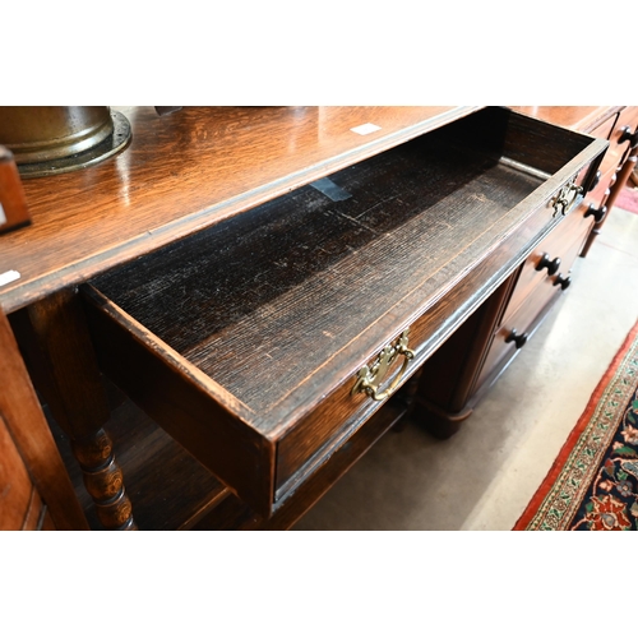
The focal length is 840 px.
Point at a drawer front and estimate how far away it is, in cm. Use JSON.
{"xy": [360, 405], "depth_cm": 104.2}
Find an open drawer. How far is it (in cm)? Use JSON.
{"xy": [331, 295], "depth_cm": 118.6}
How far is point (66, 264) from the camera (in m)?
0.939
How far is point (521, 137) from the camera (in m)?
1.553
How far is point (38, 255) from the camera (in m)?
0.948
